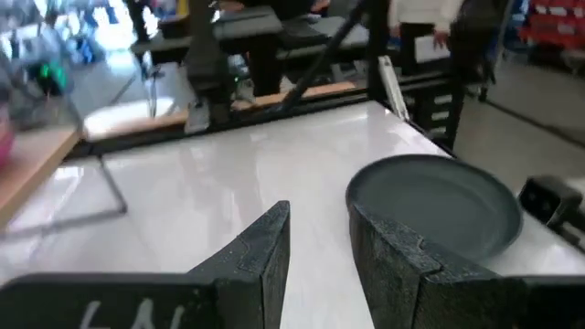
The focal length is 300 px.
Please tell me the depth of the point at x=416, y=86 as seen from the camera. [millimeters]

approx. 743 mm

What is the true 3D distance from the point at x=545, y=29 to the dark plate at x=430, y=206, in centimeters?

approx. 403.7 cm

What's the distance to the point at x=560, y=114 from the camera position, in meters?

approx. 2.382 m

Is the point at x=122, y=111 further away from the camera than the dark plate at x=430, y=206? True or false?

true

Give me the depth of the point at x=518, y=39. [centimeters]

approx. 344.8 cm

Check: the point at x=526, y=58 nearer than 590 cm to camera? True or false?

true

